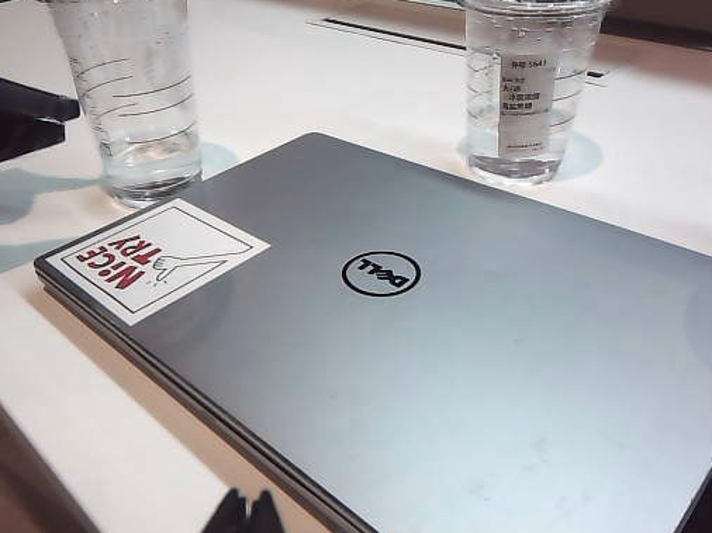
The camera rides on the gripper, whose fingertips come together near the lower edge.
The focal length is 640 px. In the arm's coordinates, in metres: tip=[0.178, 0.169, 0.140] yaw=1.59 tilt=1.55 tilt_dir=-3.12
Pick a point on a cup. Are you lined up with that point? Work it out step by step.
Cup: at (534, 17)
Going straight down, the gripper lands: below the picture
Offset right in the picture: about 0.129 m
Offset up in the picture: about 0.326 m
Picture right, in the arm's axes = (cos(yaw), sin(yaw)) = (cos(1.59), sin(1.59)) = (-0.019, 1.000)
Picture up, in the arm's axes = (-sin(yaw), cos(yaw)) = (-1.000, -0.019)
Move = offset right * picture right + offset up * picture up = 0.129 * (-0.019, 1.000) + 0.326 * (-1.000, -0.019) = (-0.328, 0.123) m
Target = tip + move = (0.178, 0.169) + (-0.328, 0.123) = (-0.150, 0.292) m
Distance to move = sqrt((-0.328)^2 + 0.123^2) = 0.350 m
Lined up (within 0.02 m)? 0.350 >= 0.02, so no
